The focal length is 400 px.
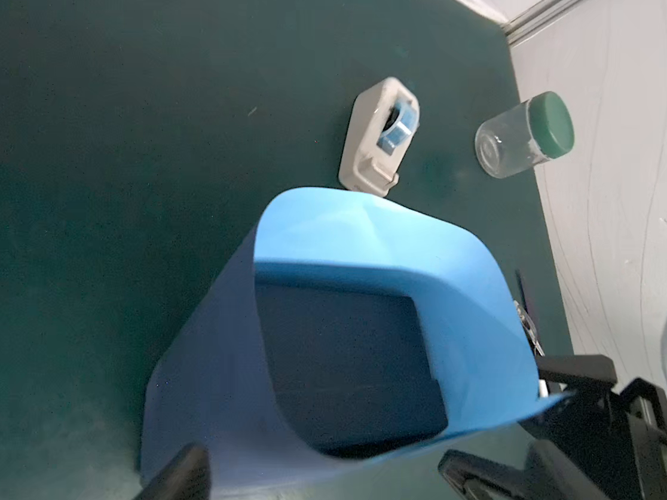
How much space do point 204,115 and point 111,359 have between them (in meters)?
0.188

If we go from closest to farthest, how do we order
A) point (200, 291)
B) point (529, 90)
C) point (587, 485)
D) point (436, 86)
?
point (587, 485) → point (200, 291) → point (436, 86) → point (529, 90)

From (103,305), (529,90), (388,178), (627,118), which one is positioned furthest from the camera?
(529,90)

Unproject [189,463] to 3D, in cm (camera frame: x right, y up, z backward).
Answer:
(-3.1, -4.4, -9.2)

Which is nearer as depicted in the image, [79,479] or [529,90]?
[79,479]

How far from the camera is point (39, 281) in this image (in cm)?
26.1

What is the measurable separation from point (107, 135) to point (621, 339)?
743mm

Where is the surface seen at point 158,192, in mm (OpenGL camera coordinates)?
(-129, 41, -310)

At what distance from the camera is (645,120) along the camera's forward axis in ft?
1.914

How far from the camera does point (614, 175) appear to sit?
0.622m

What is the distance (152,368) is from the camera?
287mm

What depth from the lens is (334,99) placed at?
43.2 centimetres

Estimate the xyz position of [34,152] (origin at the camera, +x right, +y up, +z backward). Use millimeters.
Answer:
(-189, 59, -271)

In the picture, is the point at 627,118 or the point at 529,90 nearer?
the point at 627,118

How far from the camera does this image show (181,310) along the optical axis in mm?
304

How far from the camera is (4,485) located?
237mm

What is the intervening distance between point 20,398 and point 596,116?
2.586ft

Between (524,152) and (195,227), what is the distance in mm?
428

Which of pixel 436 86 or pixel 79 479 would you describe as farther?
pixel 436 86

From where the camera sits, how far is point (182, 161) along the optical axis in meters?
0.325

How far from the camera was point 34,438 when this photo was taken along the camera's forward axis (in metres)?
0.247

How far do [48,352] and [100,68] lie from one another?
0.610 feet

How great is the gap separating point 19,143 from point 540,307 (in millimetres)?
637
